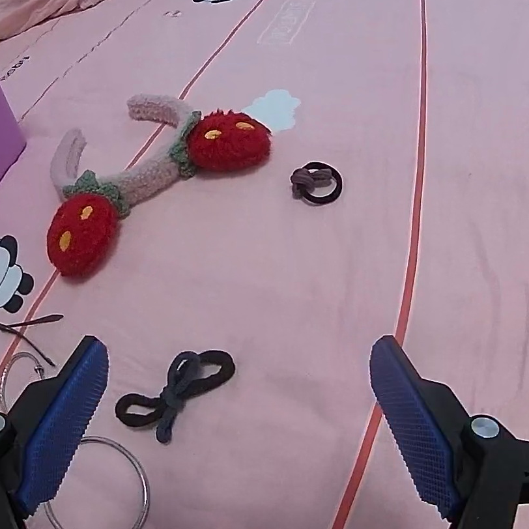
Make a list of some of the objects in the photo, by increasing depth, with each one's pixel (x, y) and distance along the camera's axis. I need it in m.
1. black hair tie: [184, 382]; 0.216 m
2. red strawberry plush headband: [81, 232]; 0.269 m
3. black hair tie: [304, 180]; 0.291 m

